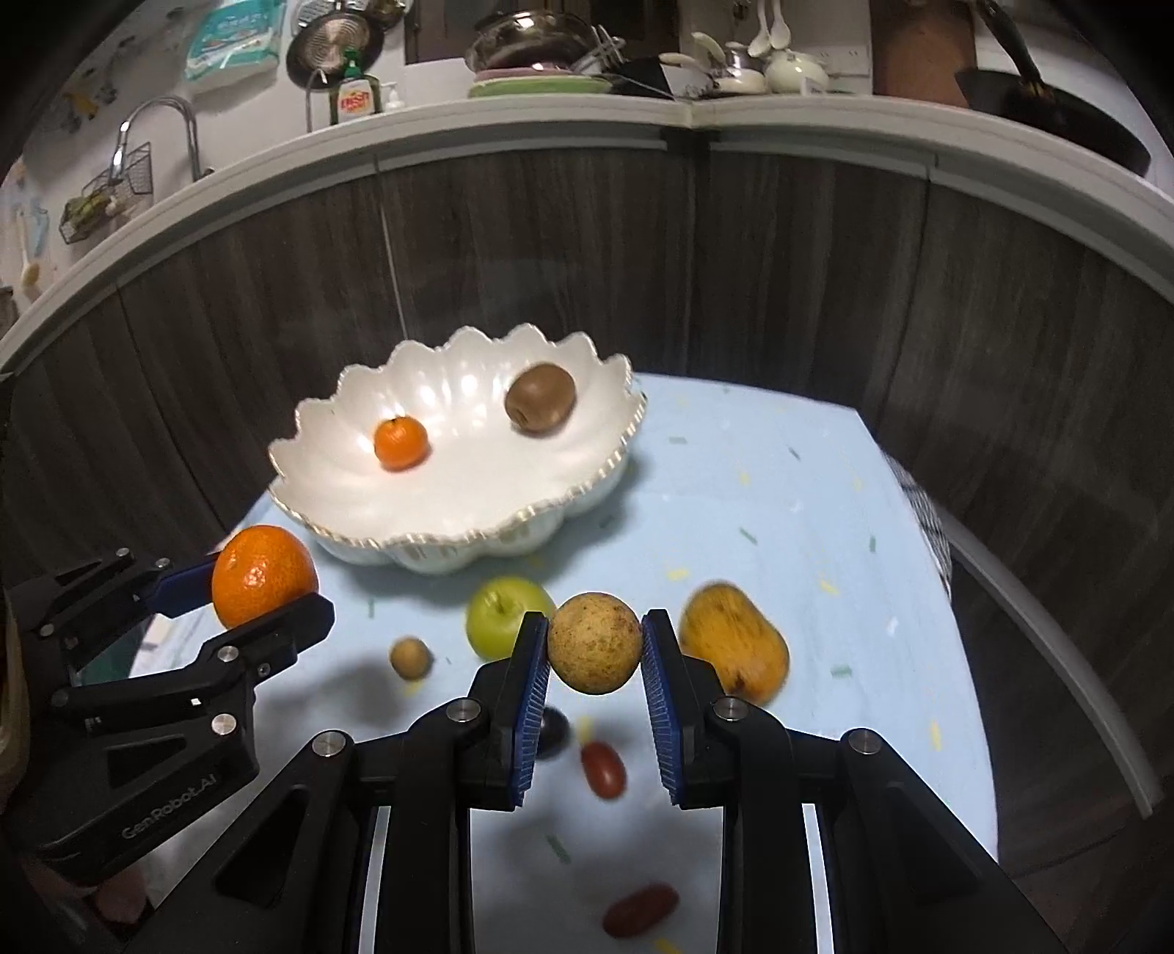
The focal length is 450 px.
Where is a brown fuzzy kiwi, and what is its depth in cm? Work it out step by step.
Location: (541, 396)
Edge pixels: (522, 434), (558, 366)
Size in pixels = √((558 - 522)² + (434 - 366)²) = 77 px
True size ≈ 6.4 cm
Distance = focal length × true size / size in pixels = 450 × 6.4 / 77 = 37.4 cm
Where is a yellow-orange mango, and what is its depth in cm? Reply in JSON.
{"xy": [734, 649], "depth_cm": 19.5}
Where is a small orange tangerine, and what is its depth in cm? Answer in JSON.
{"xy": [400, 442], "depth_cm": 33.3}
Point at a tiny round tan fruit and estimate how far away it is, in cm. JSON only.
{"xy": [410, 657], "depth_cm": 21.7}
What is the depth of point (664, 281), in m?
0.635
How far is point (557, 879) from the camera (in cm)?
14.4
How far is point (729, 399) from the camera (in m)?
0.431
